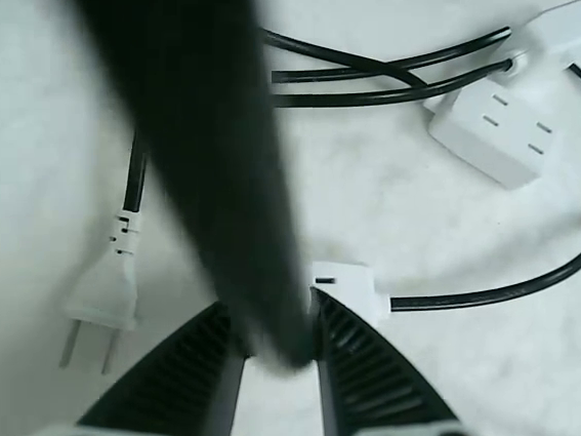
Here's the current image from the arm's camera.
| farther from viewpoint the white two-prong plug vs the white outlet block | the white outlet block |
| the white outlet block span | 4.9 cm |
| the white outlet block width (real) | 3.4 cm |
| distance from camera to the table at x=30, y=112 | 17.8 cm |
